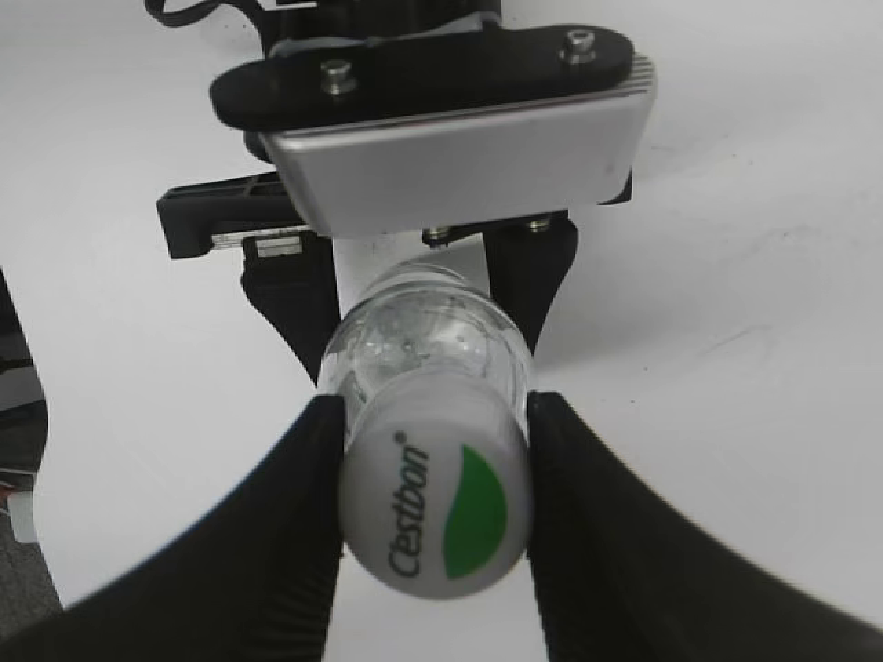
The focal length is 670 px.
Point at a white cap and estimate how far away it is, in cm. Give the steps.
Position in the image: (436, 499)
Opposite edges: (435, 368), (435, 597)
Size in the image = 597 - 368 = 229 px
True size ≈ 3.5 cm
Depth = focal length * true size / size in the image = 670 * 3.5 / 229 = 10.2 cm
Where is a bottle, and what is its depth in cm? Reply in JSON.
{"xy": [461, 479], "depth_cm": 9.8}
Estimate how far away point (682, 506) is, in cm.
29.2
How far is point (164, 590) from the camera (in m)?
0.07
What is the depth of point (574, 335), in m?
0.28
